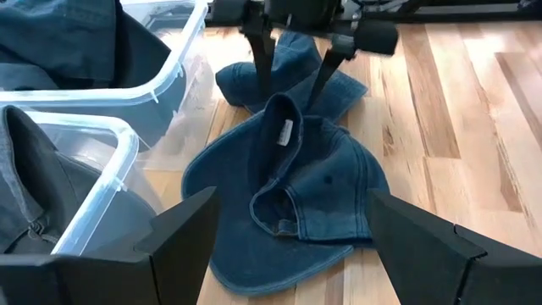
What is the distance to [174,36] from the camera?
58.0 centimetres

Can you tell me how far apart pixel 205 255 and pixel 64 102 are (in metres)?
0.234

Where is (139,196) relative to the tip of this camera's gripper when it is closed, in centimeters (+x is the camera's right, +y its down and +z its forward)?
(-12.2, 1.6, 11.9)

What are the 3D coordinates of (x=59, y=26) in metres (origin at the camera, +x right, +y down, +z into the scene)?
(-0.238, -0.143, 0.303)

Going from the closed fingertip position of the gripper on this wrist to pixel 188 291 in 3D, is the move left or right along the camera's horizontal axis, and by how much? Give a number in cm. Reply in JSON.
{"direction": "left", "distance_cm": 3.4}

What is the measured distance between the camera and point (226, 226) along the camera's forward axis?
29.7cm

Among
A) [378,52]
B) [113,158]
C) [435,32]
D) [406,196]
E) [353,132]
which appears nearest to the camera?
[113,158]

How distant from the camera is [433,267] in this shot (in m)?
0.070

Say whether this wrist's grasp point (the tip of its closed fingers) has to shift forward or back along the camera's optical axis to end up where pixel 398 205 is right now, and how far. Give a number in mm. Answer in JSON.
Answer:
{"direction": "back", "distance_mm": 20}

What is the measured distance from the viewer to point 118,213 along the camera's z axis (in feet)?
0.642

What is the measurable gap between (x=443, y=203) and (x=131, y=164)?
1.025 feet

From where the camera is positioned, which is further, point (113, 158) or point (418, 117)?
point (418, 117)

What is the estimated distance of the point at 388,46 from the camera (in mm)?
258

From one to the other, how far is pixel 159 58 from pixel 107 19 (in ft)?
0.229

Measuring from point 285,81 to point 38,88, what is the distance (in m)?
0.281

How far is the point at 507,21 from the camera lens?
1.613ft

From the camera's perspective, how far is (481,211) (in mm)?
292

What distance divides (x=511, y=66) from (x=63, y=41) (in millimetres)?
621

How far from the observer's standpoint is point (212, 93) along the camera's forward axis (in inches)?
17.24

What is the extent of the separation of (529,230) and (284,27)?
32.5 centimetres

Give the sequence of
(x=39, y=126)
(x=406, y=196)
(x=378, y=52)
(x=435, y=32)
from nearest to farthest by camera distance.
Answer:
1. (x=39, y=126)
2. (x=378, y=52)
3. (x=406, y=196)
4. (x=435, y=32)

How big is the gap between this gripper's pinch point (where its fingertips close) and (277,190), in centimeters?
18.8

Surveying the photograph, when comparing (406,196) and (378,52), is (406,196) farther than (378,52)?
Yes

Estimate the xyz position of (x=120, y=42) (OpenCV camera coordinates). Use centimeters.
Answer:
(-19.6, -14.4, 35.0)

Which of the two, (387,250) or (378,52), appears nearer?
(387,250)

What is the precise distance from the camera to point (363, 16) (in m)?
0.521

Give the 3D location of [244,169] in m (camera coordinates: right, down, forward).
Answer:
(-0.031, 0.016, 0.296)
